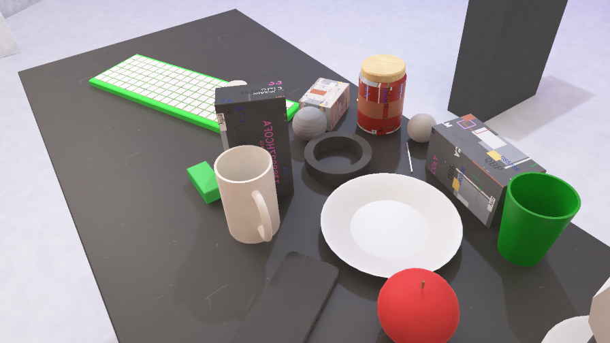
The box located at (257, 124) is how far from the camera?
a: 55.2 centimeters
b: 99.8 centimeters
a
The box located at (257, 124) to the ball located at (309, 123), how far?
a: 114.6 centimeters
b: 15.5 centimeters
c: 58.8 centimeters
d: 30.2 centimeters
b
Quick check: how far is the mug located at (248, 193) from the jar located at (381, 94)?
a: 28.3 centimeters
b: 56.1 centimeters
a
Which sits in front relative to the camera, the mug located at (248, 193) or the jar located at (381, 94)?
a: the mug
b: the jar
a
